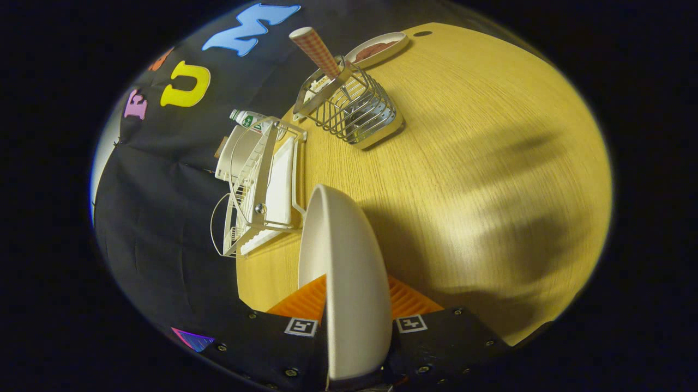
0.19 m: is point (269, 298) farther than that from the camera? Answer in JSON.
=> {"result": true}
What is the direct line distance between point (244, 147) and point (451, 285) in m? Answer in JSON.
=> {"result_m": 0.623}
Would you say point (433, 84) lies more than 0.29 m from where the camera is? Answer in JSON.
=> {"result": false}
